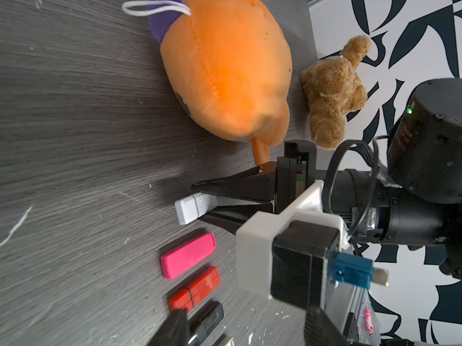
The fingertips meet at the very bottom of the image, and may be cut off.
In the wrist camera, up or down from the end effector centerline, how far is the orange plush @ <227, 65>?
Shift 7.8 centimeters up to line up.

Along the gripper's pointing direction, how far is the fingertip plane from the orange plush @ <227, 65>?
Approx. 12.4 centimeters.

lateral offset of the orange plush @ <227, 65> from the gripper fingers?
About 1.1 centimeters left, I think.

